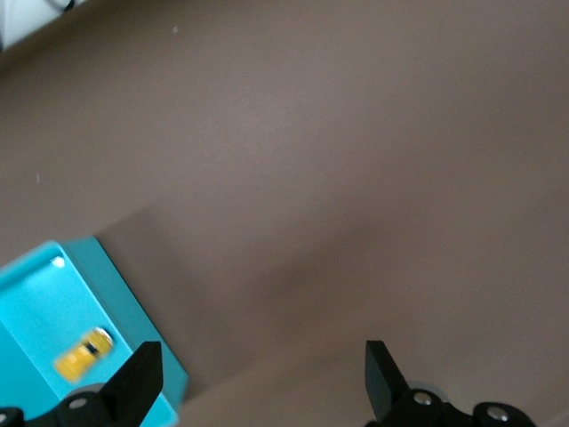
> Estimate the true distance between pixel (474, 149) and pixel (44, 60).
695 mm
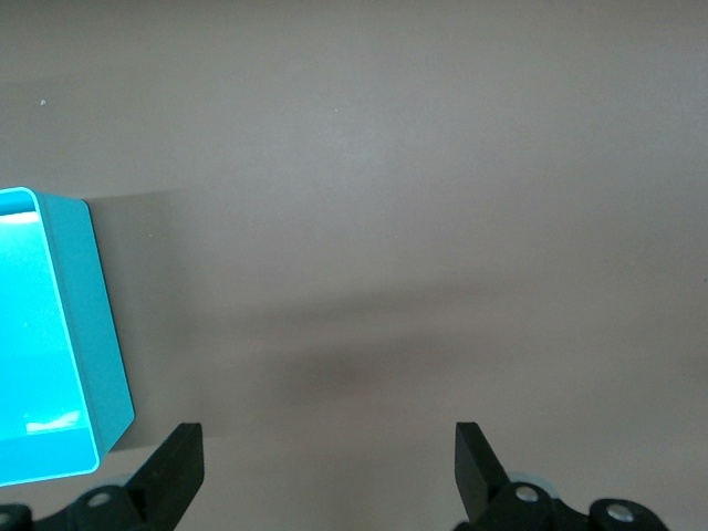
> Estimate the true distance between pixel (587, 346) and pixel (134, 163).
636 mm
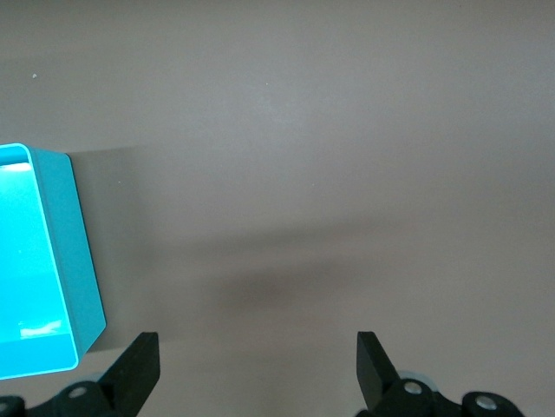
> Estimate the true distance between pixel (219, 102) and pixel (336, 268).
327 mm
